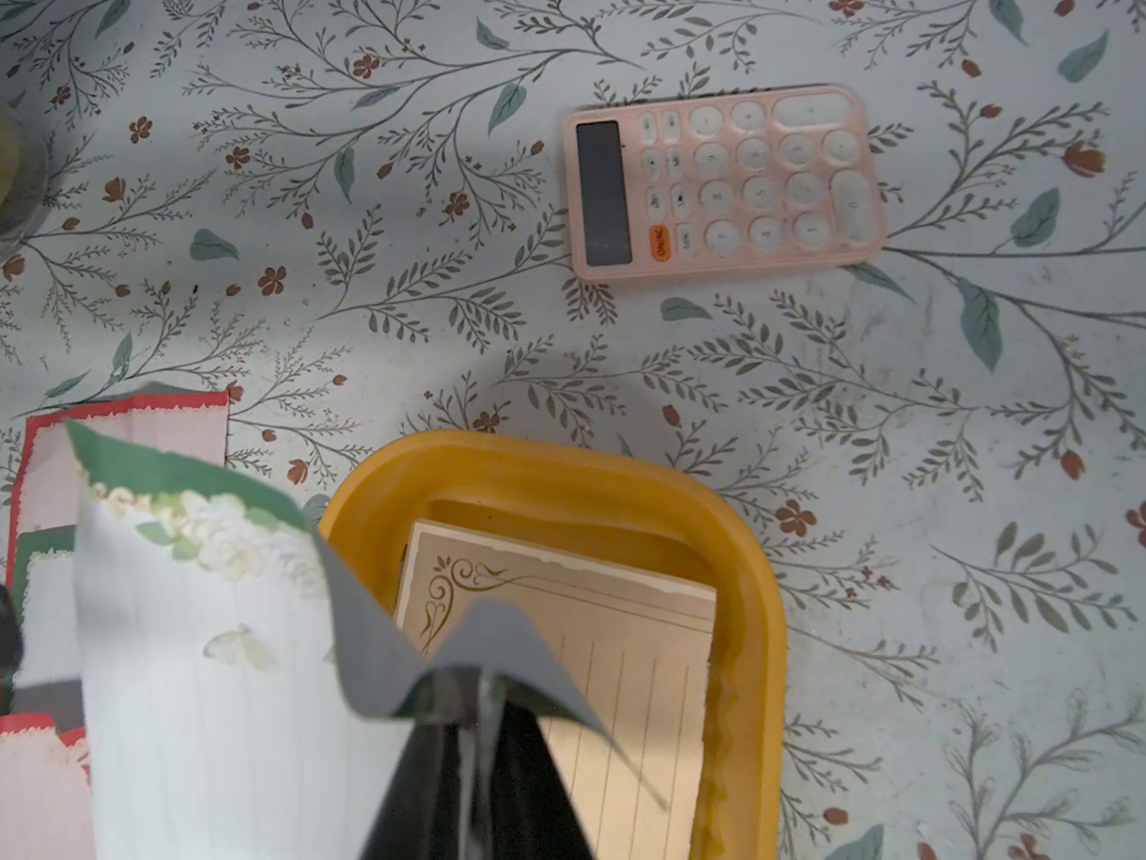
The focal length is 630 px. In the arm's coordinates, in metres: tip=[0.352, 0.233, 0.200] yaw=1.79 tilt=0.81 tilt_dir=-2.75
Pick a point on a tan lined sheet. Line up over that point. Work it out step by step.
Tan lined sheet: pixel (624, 659)
Spot straight below the gripper: (488, 745)
Offset right in the picture ≈ 0.024 m
Offset up in the picture ≈ 0.002 m
Picture right, in the arm's axes = (cos(yaw), sin(yaw)) = (cos(1.79), sin(1.79)) = (-0.217, 0.976)
Picture up, in the arm's axes = (-sin(yaw), cos(yaw)) = (-0.976, -0.217)
Move = offset right × picture right + offset up × picture up = 0.024 × (-0.217, 0.976) + 0.002 × (-0.976, -0.217) = (-0.007, 0.023) m
Target = tip + move = (0.352, 0.233) + (-0.007, 0.023) = (0.345, 0.256) m
Distance to move = √((-0.007)² + 0.023²) = 0.024 m
Lined up before the move (within 0.02 m)? 0.024 ≥ 0.02, so no
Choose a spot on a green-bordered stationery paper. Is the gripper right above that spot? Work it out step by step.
Green-bordered stationery paper: pixel (213, 710)
Spot straight below the gripper: (488, 745)
Offset right in the picture ≈ -0.054 m
Offset up in the picture ≈ 0.001 m
Picture right, in the arm's axes = (cos(yaw), sin(yaw)) = (cos(1.79), sin(1.79)) = (-0.217, 0.976)
Picture up, in the arm's axes = (-sin(yaw), cos(yaw)) = (-0.976, -0.217)
Move = offset right × picture right + offset up × picture up = -0.054 × (-0.217, 0.976) + 0.001 × (-0.976, -0.217) = (0.011, -0.053) m
Target = tip + move = (0.352, 0.233) + (0.011, -0.053) = (0.363, 0.180) m
Distance to move = √(0.011² + (-0.053)²) = 0.054 m
Lined up (within 0.02 m)? 0.054 ≥ 0.02, so no
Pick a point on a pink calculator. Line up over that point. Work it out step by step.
Pink calculator: pixel (728, 179)
Spot straight below the gripper: (488, 745)
Offset right in the picture ≈ 0.086 m
Offset up in the picture ≈ 0.203 m
Picture right, in the arm's axes = (cos(yaw), sin(yaw)) = (cos(1.79), sin(1.79)) = (-0.217, 0.976)
Picture up, in the arm's axes = (-sin(yaw), cos(yaw)) = (-0.976, -0.217)
Move = offset right × picture right + offset up × picture up = 0.086 × (-0.217, 0.976) + 0.203 × (-0.976, -0.217) = (-0.217, 0.040) m
Target = tip + move = (0.352, 0.233) + (-0.217, 0.040) = (0.135, 0.273) m
Distance to move = √((-0.217)² + 0.040²) = 0.221 m
Lined up before the move (within 0.02 m)? 0.221 ≥ 0.02, so no
